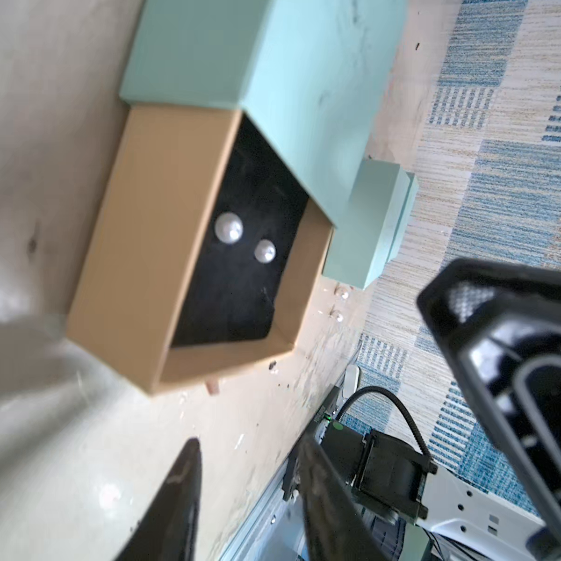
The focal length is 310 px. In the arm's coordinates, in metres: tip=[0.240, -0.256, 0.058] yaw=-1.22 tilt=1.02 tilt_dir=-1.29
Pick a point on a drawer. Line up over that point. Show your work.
Drawer: pixel (149, 233)
Spot straight below the gripper: (254, 449)
Gap right in the picture ≈ -0.009 m
Gap up in the picture ≈ 0.066 m
Picture right, in the arm's axes = (cos(yaw), sin(yaw)) = (cos(-1.22), sin(-1.22)) = (0.344, -0.939)
Picture up, in the arm's axes = (-sin(yaw), cos(yaw)) = (0.939, 0.344)
Move = gap right × picture right + gap up × picture up = -0.009 × (0.344, -0.939) + 0.066 × (0.939, 0.344) = (0.059, 0.031) m
New position = tip + move = (0.240, -0.256) + (0.059, 0.031) = (0.299, -0.225) m
Length of the move = √(0.059² + 0.031²) = 0.067 m
Already lined up (within 0.02 m)? 0.067 ≥ 0.02, so no
